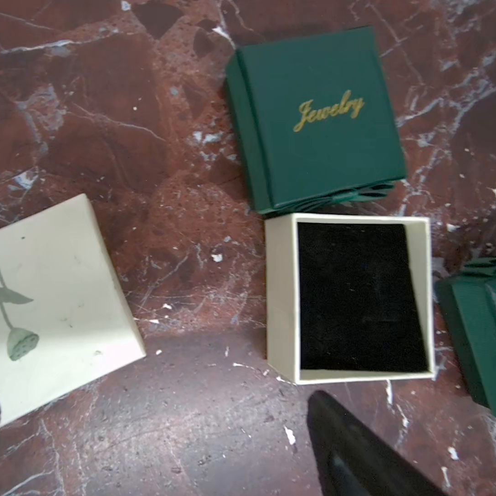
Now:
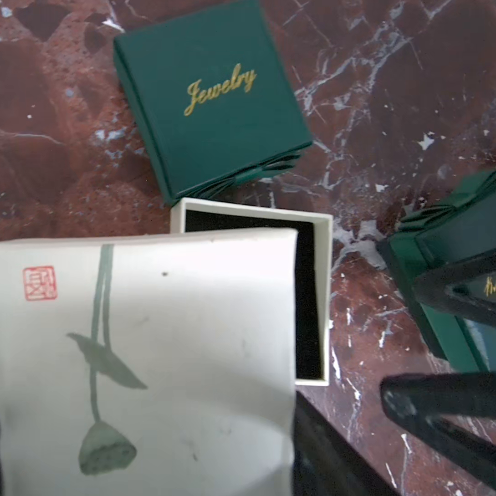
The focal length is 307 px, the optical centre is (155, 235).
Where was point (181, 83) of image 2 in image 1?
[294, 100]
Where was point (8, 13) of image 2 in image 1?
[127, 7]
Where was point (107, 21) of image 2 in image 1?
[216, 28]
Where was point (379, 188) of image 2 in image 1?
[450, 228]
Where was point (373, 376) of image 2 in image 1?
[422, 407]
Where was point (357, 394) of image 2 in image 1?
[405, 421]
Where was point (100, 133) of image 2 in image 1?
[197, 134]
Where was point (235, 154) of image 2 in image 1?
[335, 176]
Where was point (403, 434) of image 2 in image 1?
[443, 467]
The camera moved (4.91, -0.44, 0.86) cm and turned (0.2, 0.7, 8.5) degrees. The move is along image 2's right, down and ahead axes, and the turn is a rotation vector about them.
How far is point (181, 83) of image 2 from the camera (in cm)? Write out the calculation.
Match in image 1: (294, 100)
Lens distortion: small, but non-square pixels can throw off triangulation
Depth ~ 15.9 cm
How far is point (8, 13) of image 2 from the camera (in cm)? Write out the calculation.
Match in image 1: (127, 7)
Lens distortion: small, but non-square pixels can throw off triangulation
Depth ~ 18.6 cm
